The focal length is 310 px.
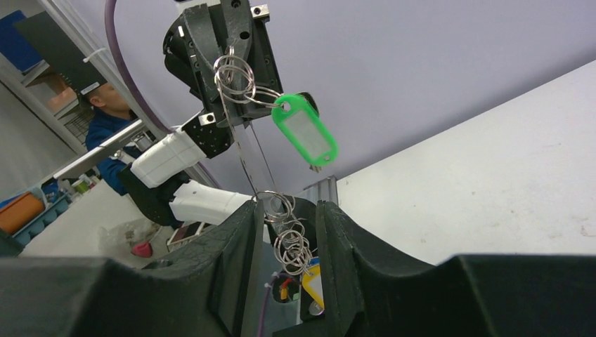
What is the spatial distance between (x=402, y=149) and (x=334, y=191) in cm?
19.5

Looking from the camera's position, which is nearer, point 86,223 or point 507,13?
point 507,13

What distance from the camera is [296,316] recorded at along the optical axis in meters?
0.493

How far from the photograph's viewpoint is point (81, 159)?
0.835m

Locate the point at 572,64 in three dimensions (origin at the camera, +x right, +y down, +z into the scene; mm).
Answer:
(569, -214, 620)

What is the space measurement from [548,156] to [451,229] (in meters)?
0.196

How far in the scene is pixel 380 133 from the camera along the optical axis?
722 millimetres

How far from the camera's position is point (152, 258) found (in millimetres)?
2538

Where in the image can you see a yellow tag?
(315, 276)

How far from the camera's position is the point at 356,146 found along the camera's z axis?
741mm

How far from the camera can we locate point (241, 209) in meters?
0.125

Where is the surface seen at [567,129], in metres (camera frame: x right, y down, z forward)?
(0.452, -0.064, 0.501)

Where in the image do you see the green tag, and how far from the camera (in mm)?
[306,130], 171 mm

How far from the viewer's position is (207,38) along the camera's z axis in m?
0.236

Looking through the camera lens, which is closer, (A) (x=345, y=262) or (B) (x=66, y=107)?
(A) (x=345, y=262)

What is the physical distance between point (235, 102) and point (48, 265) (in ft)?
0.558

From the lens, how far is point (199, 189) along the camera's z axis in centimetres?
54.0

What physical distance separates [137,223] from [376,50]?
2468 millimetres

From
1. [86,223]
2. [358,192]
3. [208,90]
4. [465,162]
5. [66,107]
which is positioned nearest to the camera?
[208,90]
